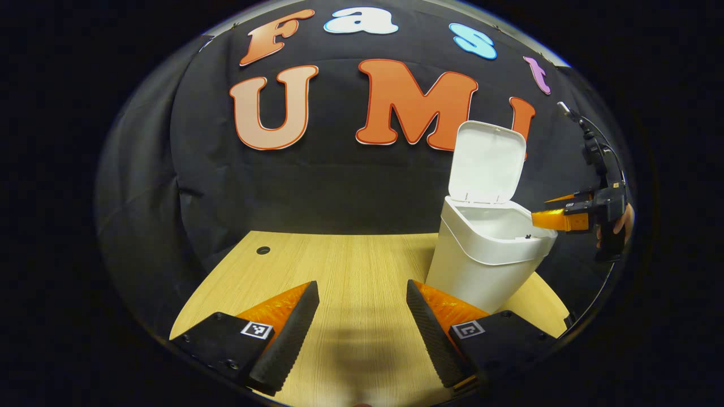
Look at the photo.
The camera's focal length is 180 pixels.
Q1. How far does the camera sit from the bin at <486, 266>? Use cm.
A1. 21.1

Q2. Which is further into the scene, the wooden table at <339, 266> or the spot at pixel <370, 297>?
A2. wooden table at <339, 266>

Q3. What's the depth to the spot at pixel <479, 186>? Use cm.
A3. 34.2

Q4. Straight-line distance, the wooden table at <339, 266> to the bin at <486, 266>? Use cm.
A4. 42.0

Q5. Depth-wise, which is further back, the spot at pixel <345, 82> or the spot at pixel <217, 174>?
A5. spot at pixel <217, 174>

Q6. So is the spot at pixel <472, 309> further from the camera than 5.4 cm, would you say?
A6. Yes.

Q7. In this picture, how far from the camera is the spot at pixel <334, 314>? Use cm.
A7. 35.7

